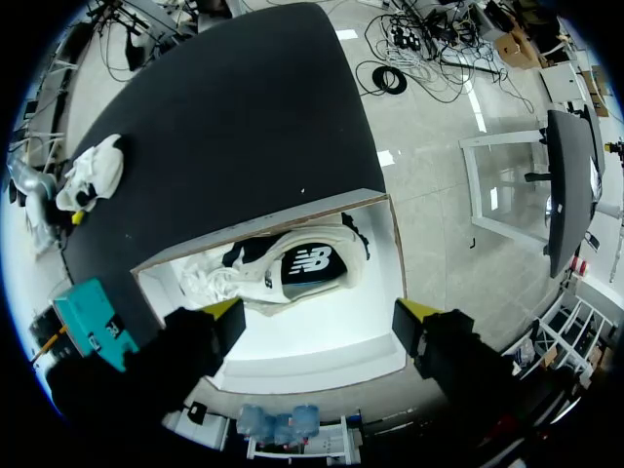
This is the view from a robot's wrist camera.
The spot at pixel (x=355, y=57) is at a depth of 85.6 centimeters.
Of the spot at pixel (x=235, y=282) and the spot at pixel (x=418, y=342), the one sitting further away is the spot at pixel (x=235, y=282).
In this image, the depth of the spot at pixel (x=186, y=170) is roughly 28.0 centimeters.
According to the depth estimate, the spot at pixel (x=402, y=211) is 109.7 centimeters from the camera.
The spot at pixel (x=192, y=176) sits 28.4 centimeters from the camera.
